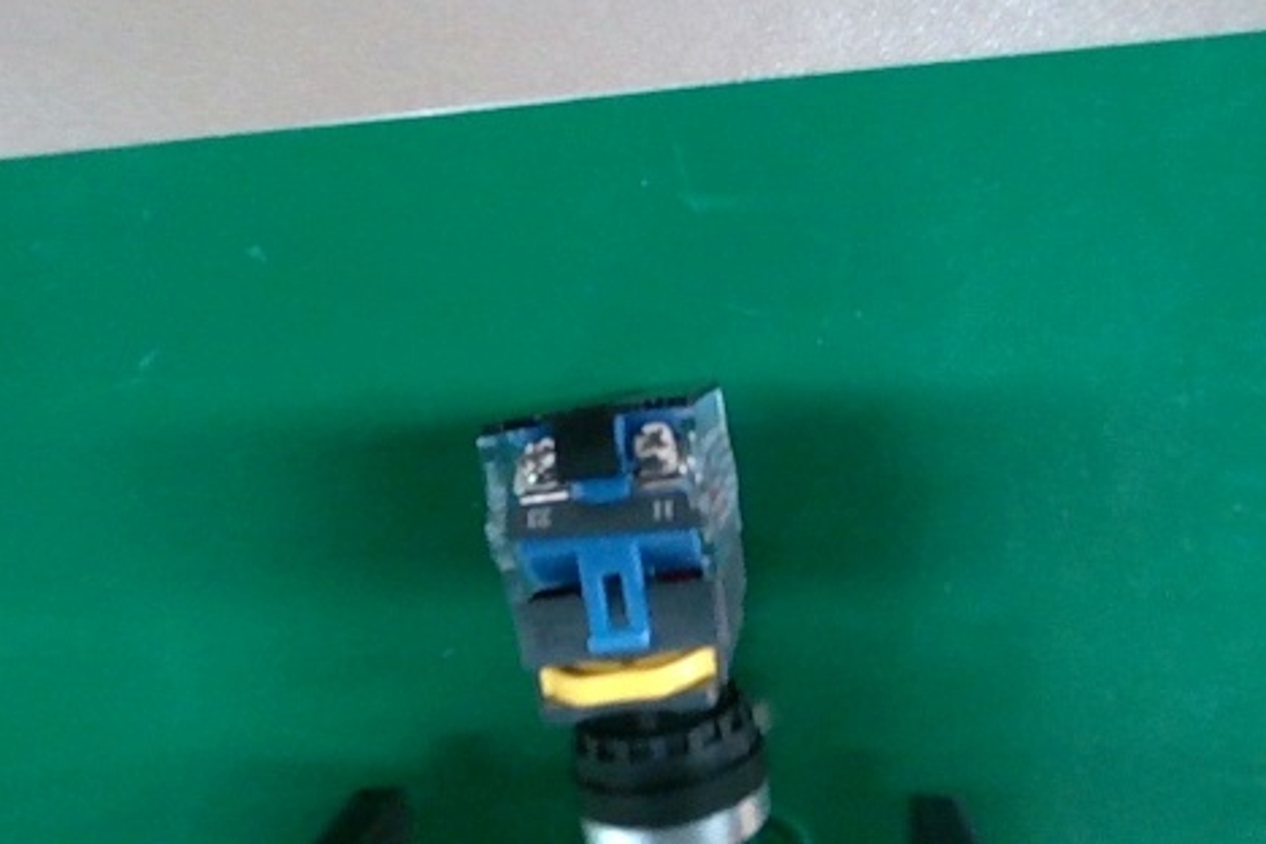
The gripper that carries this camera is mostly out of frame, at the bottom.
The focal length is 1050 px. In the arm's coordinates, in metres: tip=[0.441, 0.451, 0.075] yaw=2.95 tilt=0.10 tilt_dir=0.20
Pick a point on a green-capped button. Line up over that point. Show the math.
Green-capped button: pixel (618, 591)
Where the gripper would land: (665, 837)
Gap right in the picture ≈ -0.004 m
Gap up in the picture ≈ 0.045 m
Picture right, in the arm's axes = (cos(yaw), sin(yaw)) = (cos(2.95), sin(2.95)) = (-0.982, 0.190)
Picture up, in the arm's axes = (-sin(yaw), cos(yaw)) = (-0.190, -0.982)
Move = gap right · picture right + gap up · picture up = -0.004 · (-0.982, 0.190) + 0.045 · (-0.190, -0.982) = (-0.005, -0.045) m
Target = tip + move = (0.441, 0.451) + (-0.005, -0.045) = (0.436, 0.406) m
Distance to move = √((-0.005)² + (-0.045)²) = 0.045 m
Lined up to begin with (within 0.02 m)? 0.045 ≥ 0.02, so no
